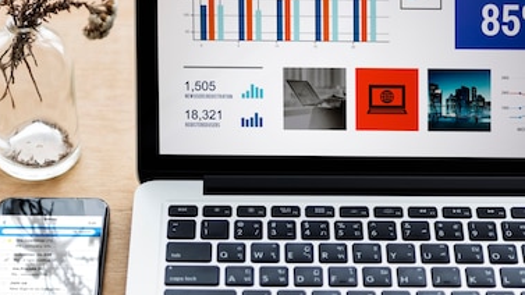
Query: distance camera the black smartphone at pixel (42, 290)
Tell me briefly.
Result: Looking through the camera, the black smartphone at pixel (42, 290) is about 90.3 cm away.
